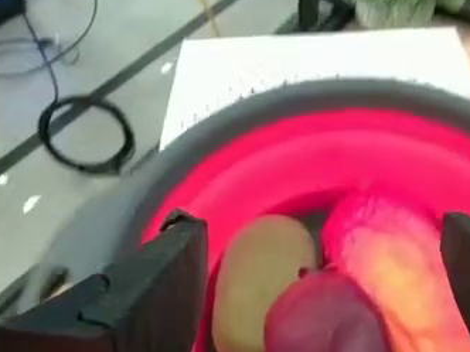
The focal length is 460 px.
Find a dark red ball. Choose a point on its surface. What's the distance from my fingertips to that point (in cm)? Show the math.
Where the fingertips would meet: pixel (323, 228), depth ≈ 11.0 cm
Dark red ball: pixel (329, 331), depth ≈ 14.3 cm
Ahead = object depth − fingertip depth = 14.3 − 11.0 = 3.3 cm
Right of the fingertips ≈ 0.5 cm
Down from the fingertips ≈ 3.8 cm
Distance = √(ahead² + right² + down²) = √(3.3² + 0.5² + 3.8²) = 5.1 cm
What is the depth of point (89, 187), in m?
1.473
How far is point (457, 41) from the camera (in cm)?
35.3
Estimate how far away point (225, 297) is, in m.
0.187
